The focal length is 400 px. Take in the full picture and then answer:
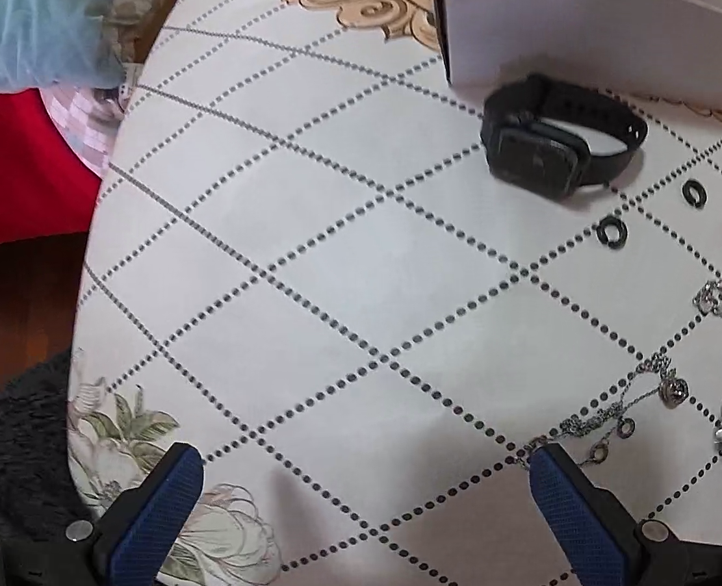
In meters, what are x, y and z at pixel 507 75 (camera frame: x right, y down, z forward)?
(0.069, -0.105, 0.160)

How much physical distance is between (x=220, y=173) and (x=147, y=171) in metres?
0.06

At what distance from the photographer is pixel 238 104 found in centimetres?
19.6

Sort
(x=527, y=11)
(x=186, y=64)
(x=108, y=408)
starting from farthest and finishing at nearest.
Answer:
(x=186, y=64), (x=108, y=408), (x=527, y=11)

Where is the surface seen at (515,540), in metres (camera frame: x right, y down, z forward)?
(0.058, 0.091, 0.120)

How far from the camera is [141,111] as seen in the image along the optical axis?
8.55 inches

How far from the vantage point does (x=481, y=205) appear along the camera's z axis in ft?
0.51

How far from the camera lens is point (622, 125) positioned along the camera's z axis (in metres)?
0.14

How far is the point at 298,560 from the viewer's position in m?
0.13

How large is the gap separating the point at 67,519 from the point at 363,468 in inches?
6.37

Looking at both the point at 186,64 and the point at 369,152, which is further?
the point at 186,64

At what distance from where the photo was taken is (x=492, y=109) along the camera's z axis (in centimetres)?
13.5

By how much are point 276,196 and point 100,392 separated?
13.7 centimetres

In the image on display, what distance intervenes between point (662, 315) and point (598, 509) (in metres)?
0.10

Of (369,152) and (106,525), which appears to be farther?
(369,152)

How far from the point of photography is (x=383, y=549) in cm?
13.0

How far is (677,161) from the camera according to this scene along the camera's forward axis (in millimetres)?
139

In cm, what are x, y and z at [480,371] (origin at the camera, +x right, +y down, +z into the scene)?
(4.4, 2.8, 13.9)

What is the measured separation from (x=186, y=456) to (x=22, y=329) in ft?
3.83

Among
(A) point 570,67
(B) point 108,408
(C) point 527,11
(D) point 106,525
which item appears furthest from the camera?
(B) point 108,408

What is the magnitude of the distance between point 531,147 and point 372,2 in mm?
154

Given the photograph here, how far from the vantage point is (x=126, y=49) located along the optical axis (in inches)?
13.16
